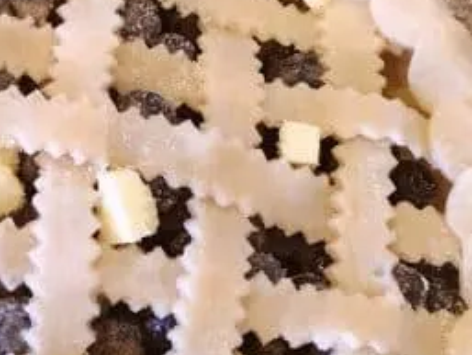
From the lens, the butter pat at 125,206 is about 0.581 m away.
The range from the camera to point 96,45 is 0.606 m.
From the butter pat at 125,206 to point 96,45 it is 0.054 m.
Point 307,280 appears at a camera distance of 0.602 m.
